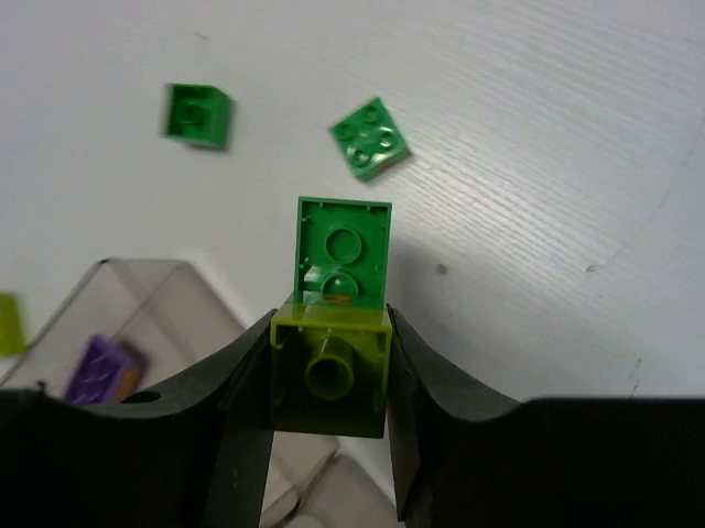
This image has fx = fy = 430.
| depth to the surface at (510, 74) | 215 mm |
| the surface at (570, 139) distance from the surface at (419, 176) | 75 mm |
| the surface at (419, 176) z distance from camera | 229 mm |
| lens-to-surface at (305, 210) distance | 147 mm |
| distance the surface at (305, 210) to the surface at (73, 139) | 231 mm |
